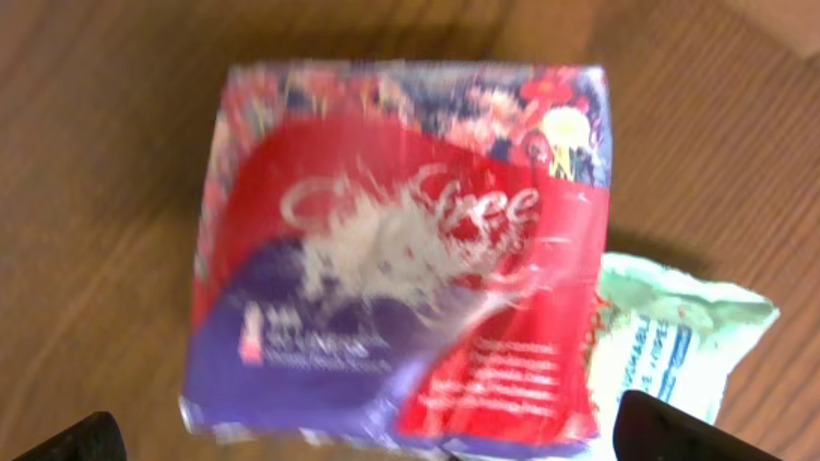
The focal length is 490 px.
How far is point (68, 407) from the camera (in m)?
0.208
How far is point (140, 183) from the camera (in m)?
0.213
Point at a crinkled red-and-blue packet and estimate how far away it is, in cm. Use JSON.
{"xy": [406, 216], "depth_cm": 14.7}
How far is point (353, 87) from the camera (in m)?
0.152
